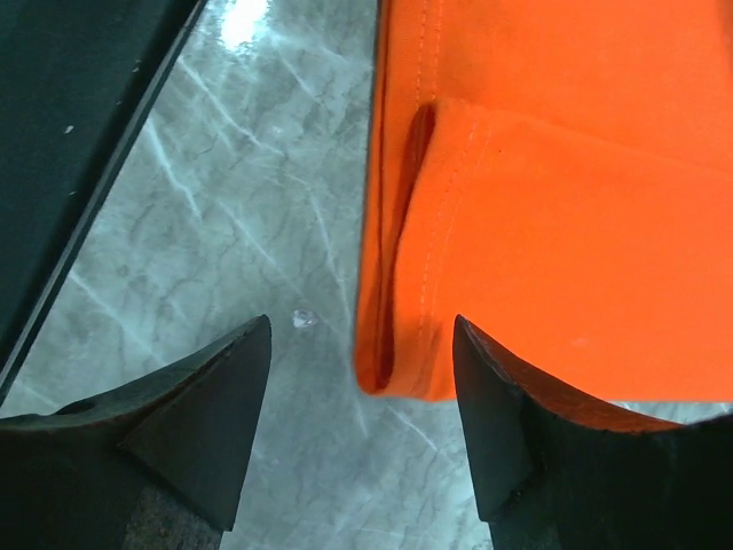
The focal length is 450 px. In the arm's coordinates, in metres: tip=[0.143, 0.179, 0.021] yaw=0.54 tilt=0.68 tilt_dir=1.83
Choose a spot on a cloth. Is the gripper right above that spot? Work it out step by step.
Cloth: at (551, 189)
Spot straight below the gripper: (353, 315)
Error right in the picture ≈ 0.075 m
Error up in the picture ≈ 0.044 m
Picture right, in the arm's axes = (cos(yaw), sin(yaw)) = (cos(0.54), sin(0.54)) = (0.858, 0.514)
Picture up, in the arm's axes = (-sin(yaw), cos(yaw)) = (-0.514, 0.858)
Move = error right × picture right + error up × picture up = 0.075 × (0.858, 0.514) + 0.044 × (-0.514, 0.858) = (0.042, 0.076) m
New position = tip + move = (0.143, 0.179) + (0.042, 0.076) = (0.185, 0.255) m
Length of the move = √(0.042² + 0.076²) = 0.087 m
Lined up (within 0.02 m)? 0.087 ≥ 0.02, so no
